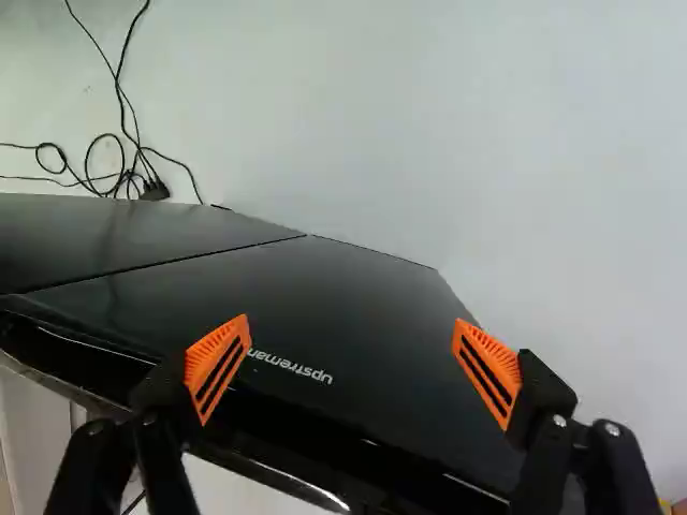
**How far away from the viewer does point (502, 377) sit?**
12.4 cm

**Camera distance of point (365, 132)?**
85.5 cm

**Please tell me the depth of point (626, 182) as seen from the camera.**
75.6 cm

**Which is more close to camera, point (487, 83) or point (101, 146)?**
Point (487, 83)

**Work out how far point (365, 132) is from point (581, 229).**
76.4 cm

**Depth to point (581, 229), please.**
80.0 cm

**How far is point (345, 98) from where the picture was taken?**
84.5 cm

**I need the actual distance from point (345, 98) to point (502, 377), not the on-screen one.**
95.6 cm

